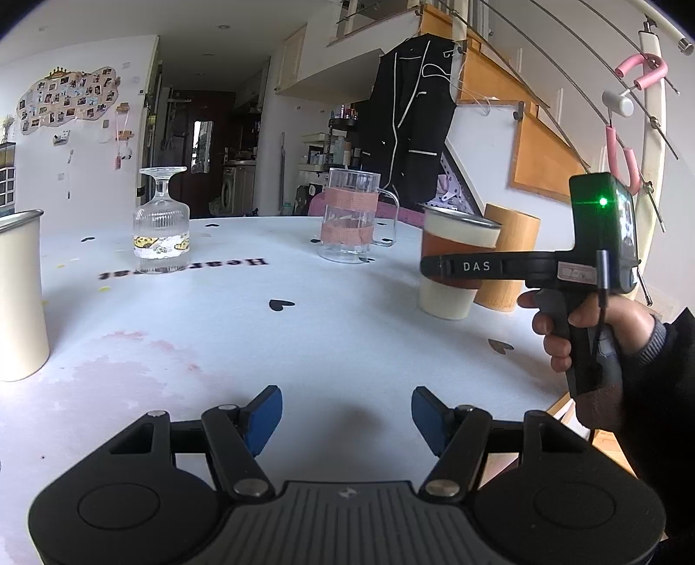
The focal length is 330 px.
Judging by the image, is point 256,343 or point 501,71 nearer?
point 256,343

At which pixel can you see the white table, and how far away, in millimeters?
(304, 330), 254 millimeters

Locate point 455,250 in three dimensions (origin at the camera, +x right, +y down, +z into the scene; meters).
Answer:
(0.105, -0.064, 0.298)

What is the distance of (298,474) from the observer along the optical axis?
13.3 centimetres

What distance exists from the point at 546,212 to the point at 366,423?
75.2 centimetres

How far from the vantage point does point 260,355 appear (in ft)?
0.70

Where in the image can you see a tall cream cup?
(18, 291)

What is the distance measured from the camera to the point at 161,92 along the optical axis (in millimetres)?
2758

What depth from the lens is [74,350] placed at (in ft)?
0.58

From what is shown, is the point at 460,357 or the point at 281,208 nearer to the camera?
the point at 460,357

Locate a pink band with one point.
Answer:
[347, 234]

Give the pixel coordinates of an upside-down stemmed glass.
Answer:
(162, 226)

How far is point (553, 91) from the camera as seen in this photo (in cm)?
92.8

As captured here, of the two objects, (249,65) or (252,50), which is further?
(249,65)

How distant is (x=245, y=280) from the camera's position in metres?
0.34

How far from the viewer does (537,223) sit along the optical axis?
0.31 metres

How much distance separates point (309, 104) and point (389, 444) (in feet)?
8.84

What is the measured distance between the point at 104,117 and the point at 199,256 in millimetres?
2331

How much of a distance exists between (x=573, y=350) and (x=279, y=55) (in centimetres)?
283.3

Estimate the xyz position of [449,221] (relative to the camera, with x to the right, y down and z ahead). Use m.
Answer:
(0.098, -0.092, 0.292)

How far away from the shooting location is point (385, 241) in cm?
60.0
